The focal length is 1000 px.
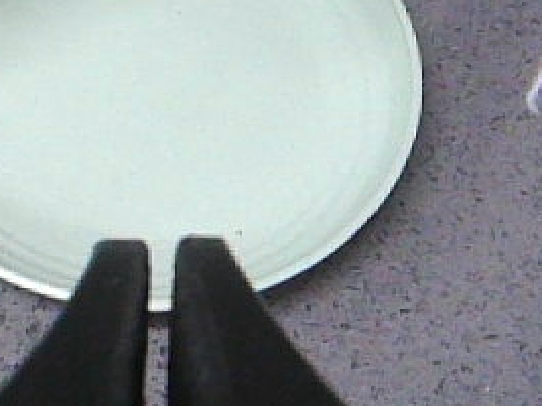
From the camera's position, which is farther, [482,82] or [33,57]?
[482,82]

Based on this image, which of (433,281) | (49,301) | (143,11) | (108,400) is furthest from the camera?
(143,11)

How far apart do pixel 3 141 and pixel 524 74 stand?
20.4 centimetres

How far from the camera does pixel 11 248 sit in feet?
1.034

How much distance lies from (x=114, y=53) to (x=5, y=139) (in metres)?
0.055

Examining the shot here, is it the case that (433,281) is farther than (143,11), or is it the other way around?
(143,11)

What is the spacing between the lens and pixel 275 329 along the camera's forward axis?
0.097 meters

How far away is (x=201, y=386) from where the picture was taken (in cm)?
8.8

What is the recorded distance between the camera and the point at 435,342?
1.131 feet

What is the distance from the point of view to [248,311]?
101 mm

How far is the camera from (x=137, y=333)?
96 mm

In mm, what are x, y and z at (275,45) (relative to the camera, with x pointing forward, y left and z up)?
(379, -2, 59)

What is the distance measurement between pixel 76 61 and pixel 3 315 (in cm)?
9.9

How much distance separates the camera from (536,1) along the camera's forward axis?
427 millimetres

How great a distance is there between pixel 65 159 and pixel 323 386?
0.269m

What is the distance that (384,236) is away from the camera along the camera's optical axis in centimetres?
36.1

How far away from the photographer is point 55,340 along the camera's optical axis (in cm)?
9.3

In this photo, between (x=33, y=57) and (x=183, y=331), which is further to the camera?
(x=33, y=57)

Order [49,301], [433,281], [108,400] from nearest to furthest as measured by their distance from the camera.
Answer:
1. [108,400]
2. [49,301]
3. [433,281]

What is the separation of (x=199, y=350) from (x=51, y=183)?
25.6 cm

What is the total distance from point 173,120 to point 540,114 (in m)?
0.142

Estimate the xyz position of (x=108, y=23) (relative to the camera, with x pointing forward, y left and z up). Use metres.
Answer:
(0.378, 0.062, 0.068)

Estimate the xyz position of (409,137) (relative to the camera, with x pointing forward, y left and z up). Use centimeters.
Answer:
(34.5, -4.6, 2.2)
